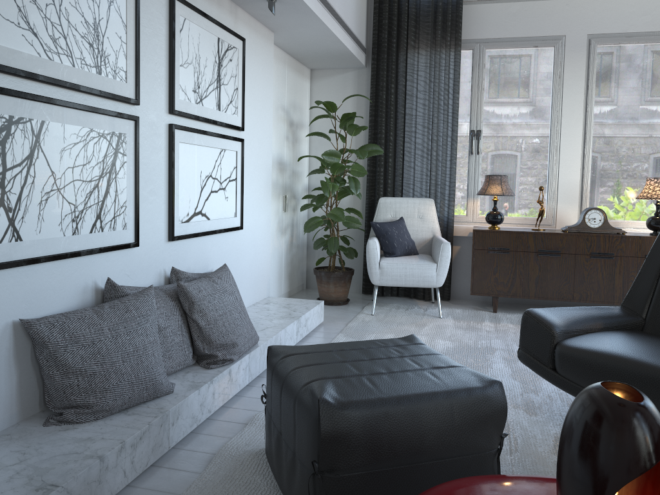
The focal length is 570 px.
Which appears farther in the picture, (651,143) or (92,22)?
(651,143)

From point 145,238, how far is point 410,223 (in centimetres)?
249

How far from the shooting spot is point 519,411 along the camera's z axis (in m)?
2.31

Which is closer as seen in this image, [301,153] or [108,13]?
[108,13]

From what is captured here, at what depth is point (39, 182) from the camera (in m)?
1.78

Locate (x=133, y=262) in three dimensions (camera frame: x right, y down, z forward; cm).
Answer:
(-79, 15, 231)

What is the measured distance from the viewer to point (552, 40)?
172 inches

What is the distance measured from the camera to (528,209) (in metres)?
4.52

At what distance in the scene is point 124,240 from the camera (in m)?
2.22

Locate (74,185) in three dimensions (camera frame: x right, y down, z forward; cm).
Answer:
(-87, -13, 193)

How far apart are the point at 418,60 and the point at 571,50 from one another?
1.15 m

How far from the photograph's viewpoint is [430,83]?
177 inches

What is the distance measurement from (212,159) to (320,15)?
115 cm

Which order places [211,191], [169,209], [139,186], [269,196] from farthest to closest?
1. [269,196]
2. [211,191]
3. [169,209]
4. [139,186]

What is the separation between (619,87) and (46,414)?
14.0 ft

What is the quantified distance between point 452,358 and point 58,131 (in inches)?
85.2

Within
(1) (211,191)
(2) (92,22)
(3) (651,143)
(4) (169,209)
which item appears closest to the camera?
(2) (92,22)

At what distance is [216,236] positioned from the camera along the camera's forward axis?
3034mm

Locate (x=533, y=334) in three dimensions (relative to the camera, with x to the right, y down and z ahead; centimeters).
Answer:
(76, 41, 212)

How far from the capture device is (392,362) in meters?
1.71

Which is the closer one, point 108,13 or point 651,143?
point 108,13

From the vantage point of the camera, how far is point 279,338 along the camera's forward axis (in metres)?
2.90

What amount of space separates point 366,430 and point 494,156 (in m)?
3.53
